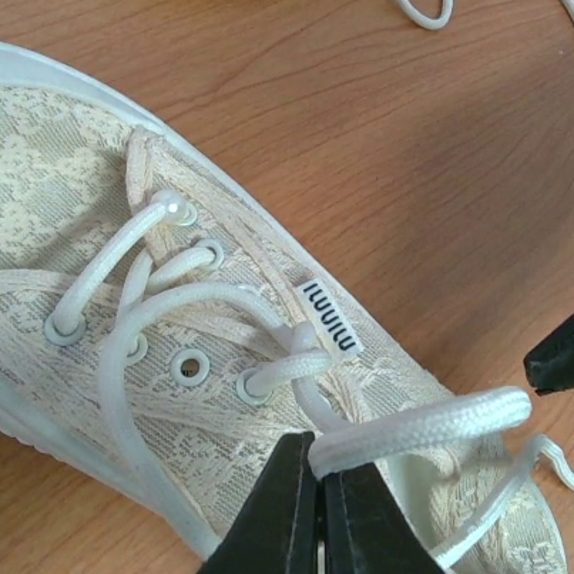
To move the view from the shoe at x=74, y=277 over to the small pale tag at x=338, y=334, should the frame pan left or right?
=> right
To shift the view from the small pale tag at x=338, y=334 toward the shoe at x=74, y=277, should the camera pan right or left?
=> left
